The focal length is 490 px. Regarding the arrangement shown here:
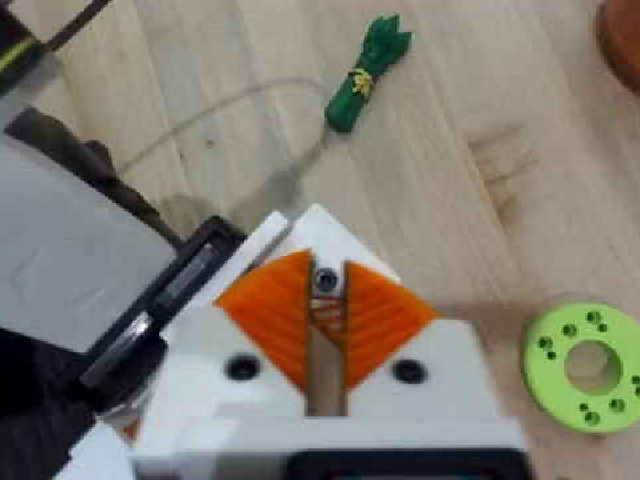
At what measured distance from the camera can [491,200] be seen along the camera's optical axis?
385 mm

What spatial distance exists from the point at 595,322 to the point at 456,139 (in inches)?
6.68

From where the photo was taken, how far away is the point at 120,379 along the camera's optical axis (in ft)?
0.678

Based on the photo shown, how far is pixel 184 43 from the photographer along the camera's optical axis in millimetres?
427

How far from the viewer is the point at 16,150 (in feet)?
0.460

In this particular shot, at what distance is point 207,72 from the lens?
422 mm

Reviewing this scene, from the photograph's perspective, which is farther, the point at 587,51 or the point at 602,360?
the point at 587,51

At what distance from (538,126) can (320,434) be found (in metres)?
0.356

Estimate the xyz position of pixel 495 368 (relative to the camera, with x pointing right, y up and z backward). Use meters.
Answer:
(0.131, -0.097, -0.369)

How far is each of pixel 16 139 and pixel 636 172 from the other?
0.407m

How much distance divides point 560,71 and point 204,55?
297 millimetres

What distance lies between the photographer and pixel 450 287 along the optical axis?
0.380 meters

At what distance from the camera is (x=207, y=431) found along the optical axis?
0.110m

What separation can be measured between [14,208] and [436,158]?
31.4cm

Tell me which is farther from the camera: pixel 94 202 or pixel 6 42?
pixel 94 202

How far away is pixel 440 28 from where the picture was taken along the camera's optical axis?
0.406 m

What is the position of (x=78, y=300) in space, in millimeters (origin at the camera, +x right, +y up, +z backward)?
(-90, -22, -180)

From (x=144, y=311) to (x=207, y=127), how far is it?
0.252 meters

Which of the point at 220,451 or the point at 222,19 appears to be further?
the point at 222,19

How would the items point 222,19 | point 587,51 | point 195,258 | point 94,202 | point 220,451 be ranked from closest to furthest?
point 220,451 < point 94,202 < point 195,258 < point 587,51 < point 222,19

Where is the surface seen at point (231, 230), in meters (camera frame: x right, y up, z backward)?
(-0.038, 0.004, -0.207)

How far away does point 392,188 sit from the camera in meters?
0.393

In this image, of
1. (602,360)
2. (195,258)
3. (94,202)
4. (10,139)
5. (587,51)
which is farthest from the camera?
(587,51)
